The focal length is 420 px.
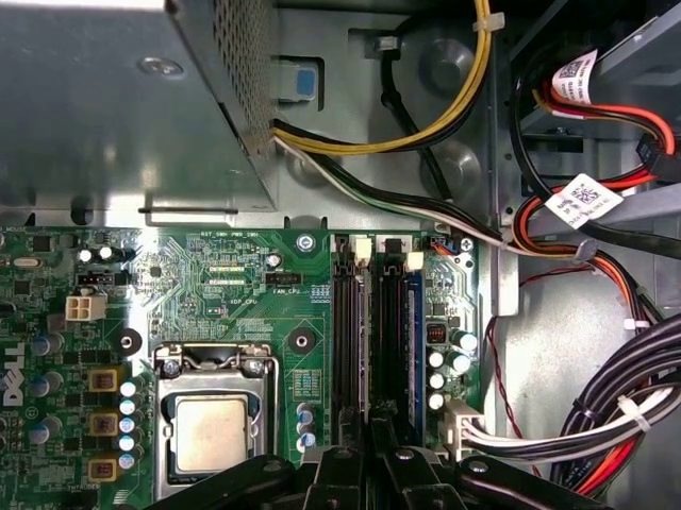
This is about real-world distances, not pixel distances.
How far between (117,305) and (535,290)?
7.73 inches

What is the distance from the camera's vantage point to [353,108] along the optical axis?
8.00 inches

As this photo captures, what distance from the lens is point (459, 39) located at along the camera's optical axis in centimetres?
20.8

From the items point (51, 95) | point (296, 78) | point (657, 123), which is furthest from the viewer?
point (296, 78)

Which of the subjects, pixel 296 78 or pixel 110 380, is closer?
pixel 110 380

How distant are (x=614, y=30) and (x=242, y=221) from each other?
0.154 metres

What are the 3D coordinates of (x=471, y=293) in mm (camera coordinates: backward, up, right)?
(-193, -15, 61)

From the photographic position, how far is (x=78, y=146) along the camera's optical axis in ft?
0.313

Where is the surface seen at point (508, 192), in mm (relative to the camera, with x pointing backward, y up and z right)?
(-201, 33, 81)

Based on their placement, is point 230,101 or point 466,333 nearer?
point 230,101

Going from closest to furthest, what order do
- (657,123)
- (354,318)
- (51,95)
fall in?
1. (51,95)
2. (657,123)
3. (354,318)

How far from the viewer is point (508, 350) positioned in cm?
20.7

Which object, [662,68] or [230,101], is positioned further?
[662,68]

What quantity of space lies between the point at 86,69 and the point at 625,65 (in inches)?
5.96

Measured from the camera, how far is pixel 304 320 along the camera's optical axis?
18.7cm

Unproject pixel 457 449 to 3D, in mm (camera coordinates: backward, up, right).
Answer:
(-166, -75, 47)

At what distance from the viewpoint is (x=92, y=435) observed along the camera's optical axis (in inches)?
6.76

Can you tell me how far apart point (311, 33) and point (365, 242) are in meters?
0.110

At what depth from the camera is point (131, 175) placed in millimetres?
126

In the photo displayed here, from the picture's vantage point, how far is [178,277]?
0.602ft

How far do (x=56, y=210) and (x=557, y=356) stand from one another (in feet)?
0.815

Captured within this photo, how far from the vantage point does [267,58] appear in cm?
14.8

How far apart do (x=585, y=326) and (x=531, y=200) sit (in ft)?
0.298
